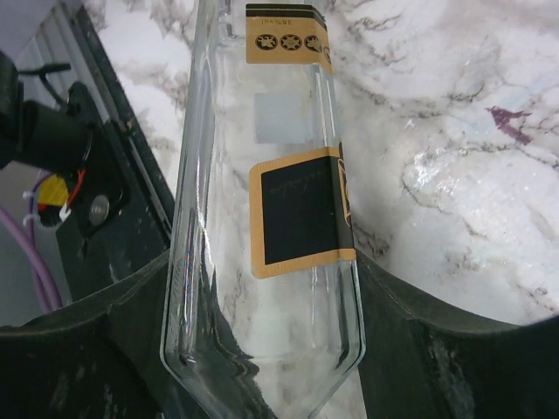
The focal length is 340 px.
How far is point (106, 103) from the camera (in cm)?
38.3
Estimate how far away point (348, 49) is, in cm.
23.9
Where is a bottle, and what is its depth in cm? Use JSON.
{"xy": [263, 338], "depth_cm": 10.0}
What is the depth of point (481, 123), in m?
0.19
